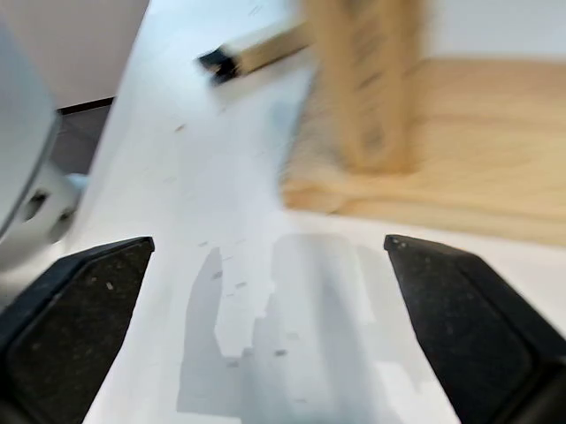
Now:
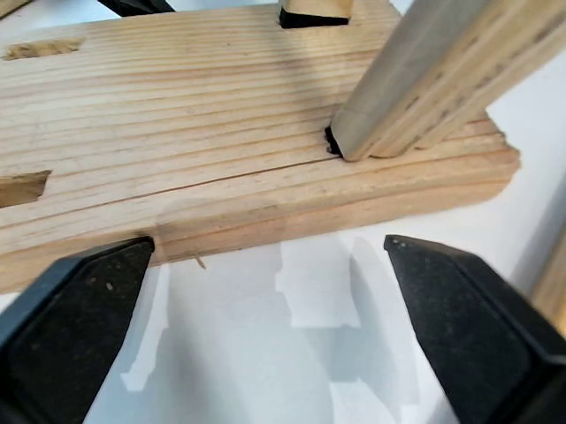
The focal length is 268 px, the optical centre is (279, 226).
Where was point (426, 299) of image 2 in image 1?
on the gripper
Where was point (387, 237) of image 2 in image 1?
on the gripper
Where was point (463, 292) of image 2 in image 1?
on the gripper
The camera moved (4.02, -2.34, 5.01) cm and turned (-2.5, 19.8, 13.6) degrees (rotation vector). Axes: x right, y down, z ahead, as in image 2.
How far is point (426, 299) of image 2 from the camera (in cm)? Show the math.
Match in image 1: it moves with the camera, so can't triangulate
Depth by eye: about 7.6 cm
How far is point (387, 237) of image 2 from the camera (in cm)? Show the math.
Match in image 1: it moves with the camera, so can't triangulate
Depth by eye: about 9.3 cm
